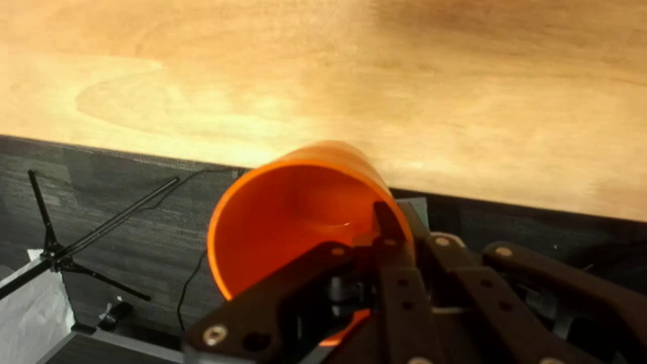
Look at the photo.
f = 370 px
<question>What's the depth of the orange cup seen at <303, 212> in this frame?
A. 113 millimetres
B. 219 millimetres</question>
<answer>B</answer>
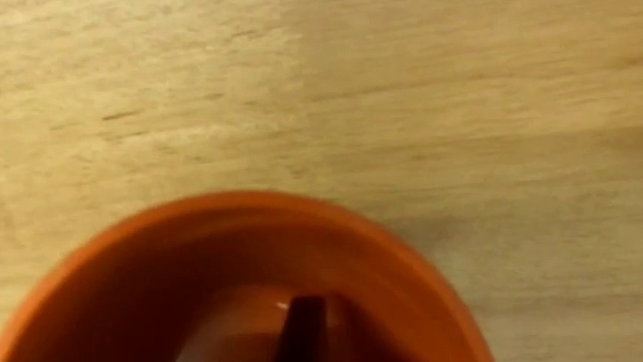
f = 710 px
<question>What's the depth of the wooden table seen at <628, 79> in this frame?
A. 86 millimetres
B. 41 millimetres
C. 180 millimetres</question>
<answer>C</answer>
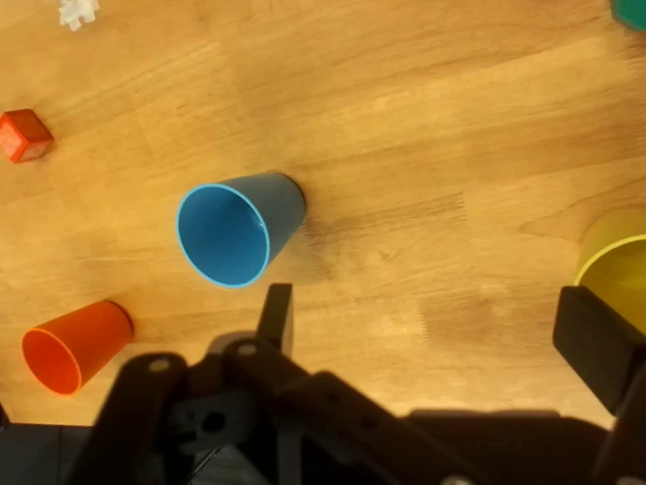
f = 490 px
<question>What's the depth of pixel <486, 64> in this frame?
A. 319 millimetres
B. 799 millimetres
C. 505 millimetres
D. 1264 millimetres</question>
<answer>A</answer>
